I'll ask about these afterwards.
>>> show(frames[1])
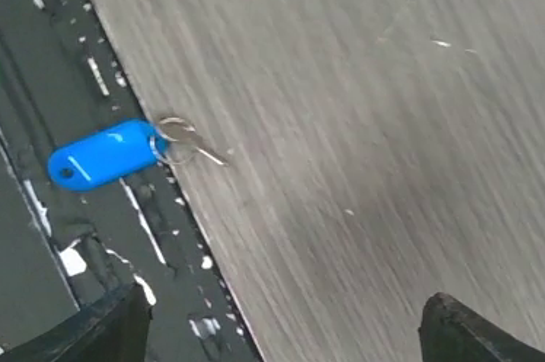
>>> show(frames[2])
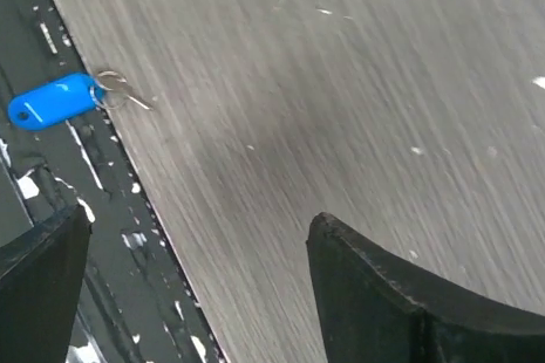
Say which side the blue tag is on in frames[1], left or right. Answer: left
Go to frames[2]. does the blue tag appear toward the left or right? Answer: left
